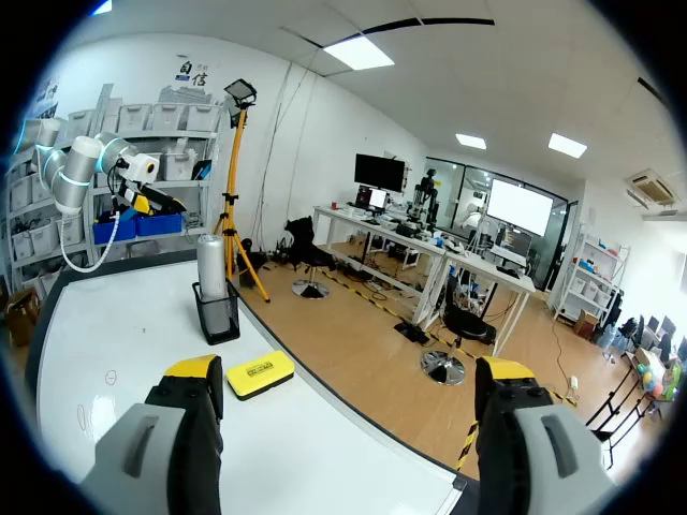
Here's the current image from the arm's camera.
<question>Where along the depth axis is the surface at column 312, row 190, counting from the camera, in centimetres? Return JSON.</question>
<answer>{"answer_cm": 308.3}</answer>
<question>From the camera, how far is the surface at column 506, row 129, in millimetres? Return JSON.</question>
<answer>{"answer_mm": 2504}</answer>
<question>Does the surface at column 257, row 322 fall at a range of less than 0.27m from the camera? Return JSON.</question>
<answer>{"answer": false}</answer>
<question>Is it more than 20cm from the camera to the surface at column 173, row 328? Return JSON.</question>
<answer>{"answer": true}</answer>
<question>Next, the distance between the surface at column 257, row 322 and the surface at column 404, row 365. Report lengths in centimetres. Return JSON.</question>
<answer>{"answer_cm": 134.3}</answer>
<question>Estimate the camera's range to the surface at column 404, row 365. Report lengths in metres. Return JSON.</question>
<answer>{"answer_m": 1.486}</answer>
